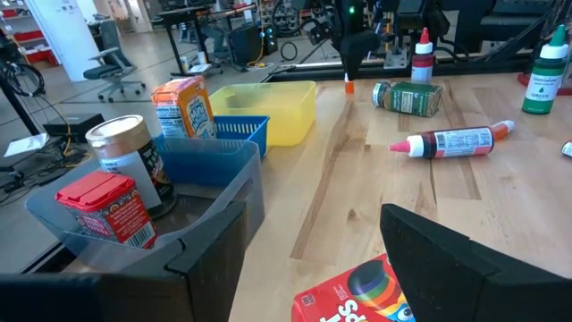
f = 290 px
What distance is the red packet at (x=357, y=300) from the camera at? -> Around 18.9 centimetres
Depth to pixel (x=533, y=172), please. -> Around 34.2 centimetres
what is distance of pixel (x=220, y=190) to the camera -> Around 38.7 centimetres
